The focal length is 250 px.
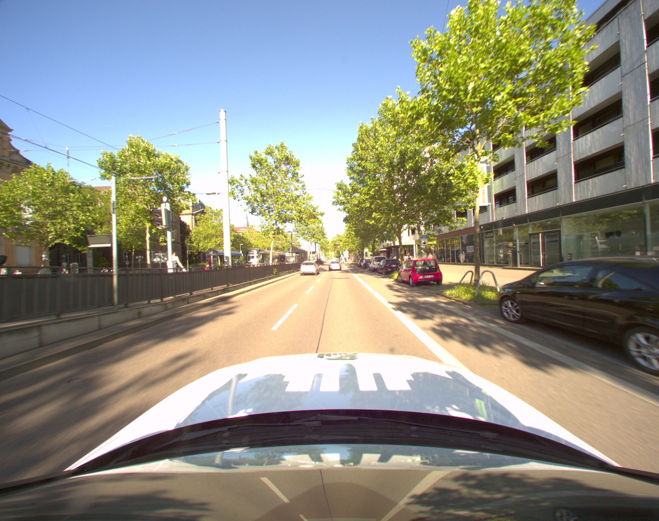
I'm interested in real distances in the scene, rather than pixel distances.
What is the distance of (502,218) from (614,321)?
19850mm

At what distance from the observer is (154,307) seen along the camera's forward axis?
21.8 ft

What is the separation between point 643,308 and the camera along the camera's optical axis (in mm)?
3191

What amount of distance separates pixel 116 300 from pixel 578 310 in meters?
9.02

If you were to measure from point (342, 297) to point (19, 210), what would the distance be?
3371cm

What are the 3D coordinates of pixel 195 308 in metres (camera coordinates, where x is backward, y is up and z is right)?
(-7.67, -1.51, -4.32)

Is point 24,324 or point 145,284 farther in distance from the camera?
point 145,284

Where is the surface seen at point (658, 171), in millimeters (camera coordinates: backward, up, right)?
(-12049, 4242, 15843)

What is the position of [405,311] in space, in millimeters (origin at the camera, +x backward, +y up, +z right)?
(-6988, -1459, 2026)

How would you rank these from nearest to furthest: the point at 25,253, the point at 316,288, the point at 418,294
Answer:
the point at 418,294
the point at 316,288
the point at 25,253

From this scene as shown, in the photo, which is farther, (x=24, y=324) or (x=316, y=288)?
(x=316, y=288)

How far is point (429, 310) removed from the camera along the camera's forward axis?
7.03 m

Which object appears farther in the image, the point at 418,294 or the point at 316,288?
the point at 316,288

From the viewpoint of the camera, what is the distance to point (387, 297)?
371 inches

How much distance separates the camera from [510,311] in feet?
18.7

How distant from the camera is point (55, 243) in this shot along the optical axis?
23.0m

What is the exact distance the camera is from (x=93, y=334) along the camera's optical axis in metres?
4.81

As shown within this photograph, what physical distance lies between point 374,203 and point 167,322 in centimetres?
1322

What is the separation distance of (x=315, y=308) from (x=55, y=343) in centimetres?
538

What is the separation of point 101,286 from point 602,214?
23.5 m

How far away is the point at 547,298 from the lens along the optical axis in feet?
15.2

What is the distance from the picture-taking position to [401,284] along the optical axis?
14.3 meters

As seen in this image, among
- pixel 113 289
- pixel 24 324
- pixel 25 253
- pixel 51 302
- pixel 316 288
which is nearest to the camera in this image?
pixel 24 324
